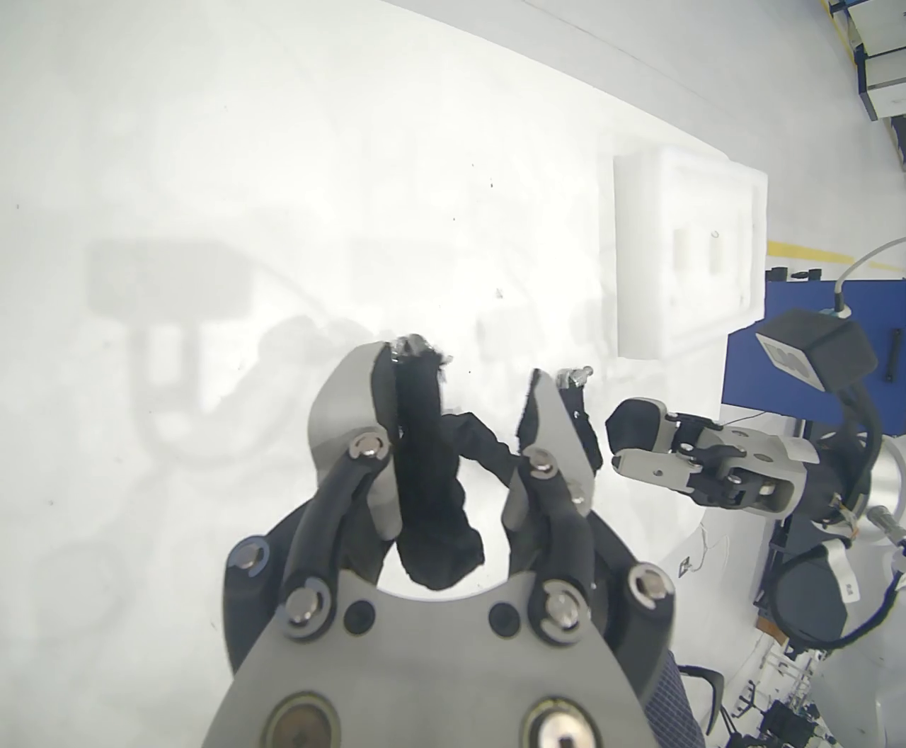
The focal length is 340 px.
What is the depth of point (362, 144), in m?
0.199
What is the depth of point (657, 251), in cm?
31.1
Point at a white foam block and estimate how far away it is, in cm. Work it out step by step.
Position in the image: (690, 214)
Edges: (689, 151), (694, 348)
Size in pixels = √((694 − 689)² + (348 − 151)²) = 197 px
Real size ≈ 20.0 cm
Depth = focal length × real size ÷ size in pixels = 340 × 20.0 ÷ 197 = 34.5 cm
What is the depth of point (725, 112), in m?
1.559
